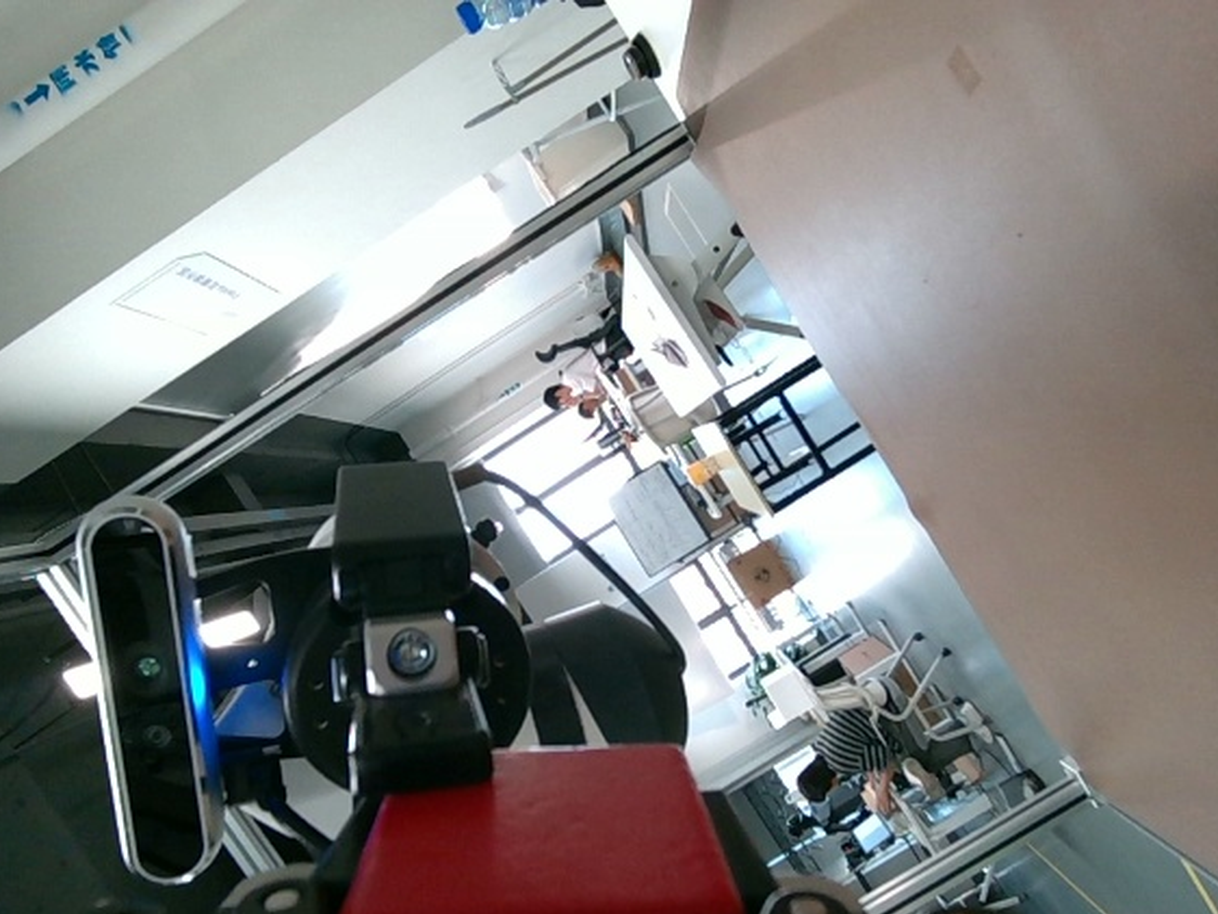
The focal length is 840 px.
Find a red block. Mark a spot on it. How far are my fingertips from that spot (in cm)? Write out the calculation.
Where the fingertips would meet: pixel (559, 828), depth ≈ 16.4 cm
Red block: pixel (549, 899), depth ≈ 11.1 cm
Forward = object depth - fingertip depth = 11.1 - 16.4 = -5.3 cm
Right of the fingertips ≈ 0.2 cm
Down from the fingertips ≈ -1.0 cm
Distance = sqrt(forward^2 + right^2 + down^2) = sqrt((-5.3)^2 + 0.2^2 + (-1.0)^2) = 5.4 cm
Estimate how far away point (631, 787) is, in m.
0.137
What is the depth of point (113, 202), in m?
2.376
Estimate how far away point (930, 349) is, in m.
0.849
